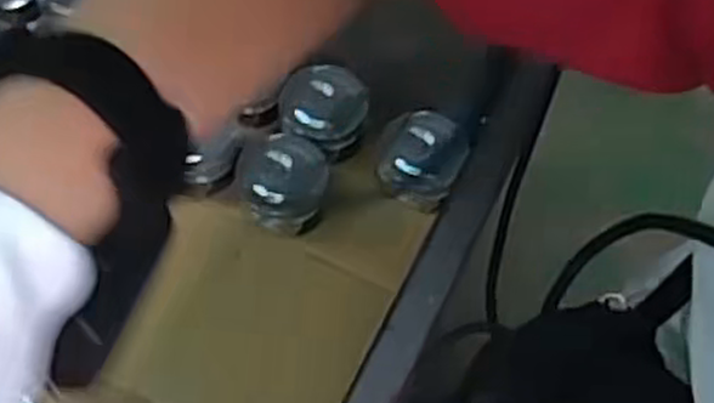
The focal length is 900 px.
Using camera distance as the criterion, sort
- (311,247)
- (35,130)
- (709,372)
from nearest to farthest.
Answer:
(35,130), (709,372), (311,247)

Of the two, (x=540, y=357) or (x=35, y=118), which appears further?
(x=540, y=357)

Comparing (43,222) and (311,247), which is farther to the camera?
(311,247)

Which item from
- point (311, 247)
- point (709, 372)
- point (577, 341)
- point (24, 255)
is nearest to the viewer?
point (24, 255)

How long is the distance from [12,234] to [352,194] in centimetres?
65.2

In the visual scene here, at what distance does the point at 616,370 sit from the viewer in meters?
0.362

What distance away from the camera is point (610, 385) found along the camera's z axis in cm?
35.8

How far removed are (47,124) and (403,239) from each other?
633 millimetres

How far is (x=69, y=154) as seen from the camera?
0.233 metres

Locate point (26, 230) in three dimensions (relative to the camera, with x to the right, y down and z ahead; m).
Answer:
(-0.077, 0.007, 0.209)

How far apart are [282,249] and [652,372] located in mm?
504

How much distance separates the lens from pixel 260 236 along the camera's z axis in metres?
0.825

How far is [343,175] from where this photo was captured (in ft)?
2.796

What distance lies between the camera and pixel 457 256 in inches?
16.51

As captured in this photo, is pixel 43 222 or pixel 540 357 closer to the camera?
pixel 43 222

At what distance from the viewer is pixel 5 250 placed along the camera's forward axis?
0.673 ft

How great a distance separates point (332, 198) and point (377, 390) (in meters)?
0.482

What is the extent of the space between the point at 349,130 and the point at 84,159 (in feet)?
2.000

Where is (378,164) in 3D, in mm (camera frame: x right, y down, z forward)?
(20, -35, 851)

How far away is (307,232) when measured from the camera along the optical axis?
837 mm

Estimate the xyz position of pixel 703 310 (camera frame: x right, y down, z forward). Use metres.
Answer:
(0.112, 0.035, 0.298)

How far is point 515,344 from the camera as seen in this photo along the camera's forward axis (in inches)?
14.71

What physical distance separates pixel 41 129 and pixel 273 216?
58.5cm
